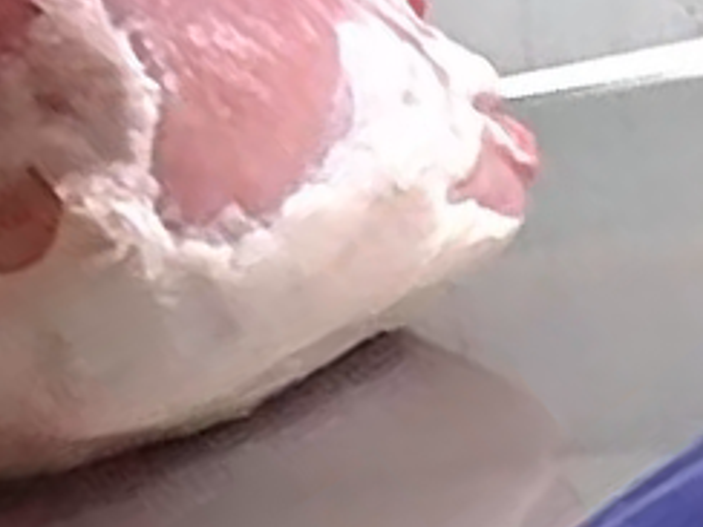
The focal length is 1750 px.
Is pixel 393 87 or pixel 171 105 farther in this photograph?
pixel 393 87

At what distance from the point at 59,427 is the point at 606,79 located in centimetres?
98.5

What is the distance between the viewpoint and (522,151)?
70.7 cm

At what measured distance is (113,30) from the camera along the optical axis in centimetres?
51.1

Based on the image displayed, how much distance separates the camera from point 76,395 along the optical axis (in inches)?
22.04

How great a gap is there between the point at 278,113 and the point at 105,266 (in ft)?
0.251

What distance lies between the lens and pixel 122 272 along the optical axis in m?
0.508

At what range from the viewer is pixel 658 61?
5.013 ft

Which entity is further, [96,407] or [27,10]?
[96,407]

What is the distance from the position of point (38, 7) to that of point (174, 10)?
40mm

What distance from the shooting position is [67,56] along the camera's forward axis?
20.08 inches

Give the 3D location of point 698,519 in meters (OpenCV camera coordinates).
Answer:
(0.075, 0.056, 0.383)

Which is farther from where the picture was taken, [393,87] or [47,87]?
[393,87]

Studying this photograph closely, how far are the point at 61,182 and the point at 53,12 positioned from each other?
51 millimetres

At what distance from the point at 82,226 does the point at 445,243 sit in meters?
0.178

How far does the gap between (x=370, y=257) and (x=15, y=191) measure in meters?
0.133

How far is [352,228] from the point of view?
56.8cm

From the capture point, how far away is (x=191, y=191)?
0.517 meters

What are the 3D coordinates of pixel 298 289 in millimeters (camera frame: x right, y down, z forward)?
(-17, 8, 563)

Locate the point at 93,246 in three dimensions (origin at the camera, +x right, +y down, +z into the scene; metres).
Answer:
(-0.074, -0.005, 0.503)

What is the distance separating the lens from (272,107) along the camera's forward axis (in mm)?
540
